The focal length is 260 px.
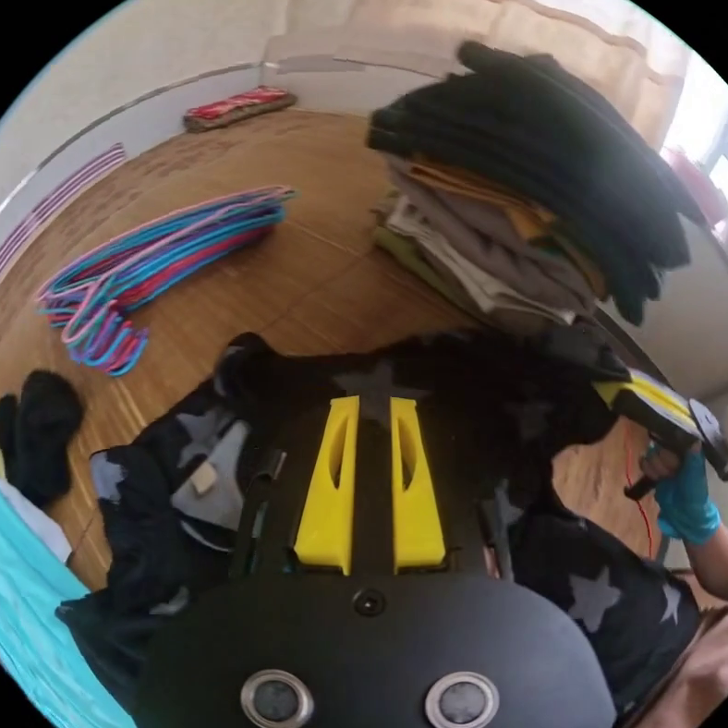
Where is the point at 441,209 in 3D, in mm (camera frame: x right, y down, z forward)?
(91, -194, 287)

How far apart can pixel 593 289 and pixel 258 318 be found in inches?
15.23

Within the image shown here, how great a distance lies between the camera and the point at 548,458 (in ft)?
0.740

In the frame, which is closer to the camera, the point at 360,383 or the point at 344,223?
the point at 360,383

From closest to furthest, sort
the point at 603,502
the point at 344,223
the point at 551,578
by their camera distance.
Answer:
the point at 551,578, the point at 603,502, the point at 344,223

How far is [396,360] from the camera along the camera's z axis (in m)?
0.248

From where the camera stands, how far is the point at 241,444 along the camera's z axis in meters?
0.215

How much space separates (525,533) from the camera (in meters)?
0.189

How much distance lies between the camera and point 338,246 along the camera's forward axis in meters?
0.397

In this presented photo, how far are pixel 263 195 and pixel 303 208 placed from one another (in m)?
0.159

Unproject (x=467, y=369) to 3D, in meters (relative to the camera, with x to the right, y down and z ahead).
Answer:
(0.108, 0.004, 0.258)

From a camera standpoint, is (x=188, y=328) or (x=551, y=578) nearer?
(x=551, y=578)

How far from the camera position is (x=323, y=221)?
0.435 m

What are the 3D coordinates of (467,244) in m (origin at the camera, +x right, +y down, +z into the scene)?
(0.124, -0.151, 0.292)

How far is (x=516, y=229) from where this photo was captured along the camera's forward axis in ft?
0.709

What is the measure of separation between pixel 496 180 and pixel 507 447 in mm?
260

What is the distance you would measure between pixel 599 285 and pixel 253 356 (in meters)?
0.351

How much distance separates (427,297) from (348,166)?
512 millimetres

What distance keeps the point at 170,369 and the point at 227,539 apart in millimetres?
208

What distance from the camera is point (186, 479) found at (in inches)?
7.58

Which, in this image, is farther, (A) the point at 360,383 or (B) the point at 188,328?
(B) the point at 188,328

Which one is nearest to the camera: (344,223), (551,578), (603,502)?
(551,578)

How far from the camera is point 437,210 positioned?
0.953ft
